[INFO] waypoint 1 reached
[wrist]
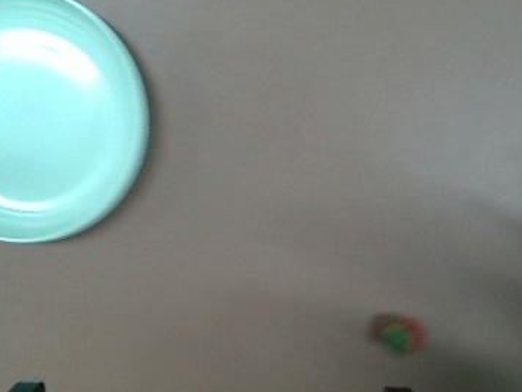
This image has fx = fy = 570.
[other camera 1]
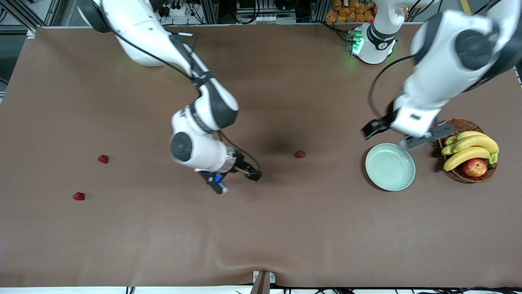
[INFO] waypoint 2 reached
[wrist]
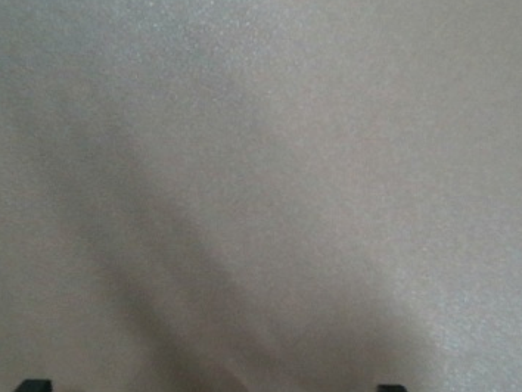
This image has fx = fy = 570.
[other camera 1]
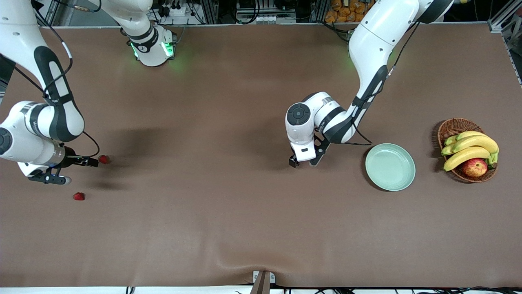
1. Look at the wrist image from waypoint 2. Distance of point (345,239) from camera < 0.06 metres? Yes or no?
No
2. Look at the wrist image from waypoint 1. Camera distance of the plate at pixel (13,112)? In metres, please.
Roughly 0.455 metres.
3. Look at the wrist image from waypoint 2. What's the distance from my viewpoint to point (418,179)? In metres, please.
Point (418,179) sits about 0.152 metres away.
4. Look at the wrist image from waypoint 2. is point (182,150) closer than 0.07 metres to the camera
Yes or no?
No
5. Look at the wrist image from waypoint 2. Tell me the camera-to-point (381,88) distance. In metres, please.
The depth is 0.153 metres.
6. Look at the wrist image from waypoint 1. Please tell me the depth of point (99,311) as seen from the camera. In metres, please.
I'd estimate 0.485 metres.
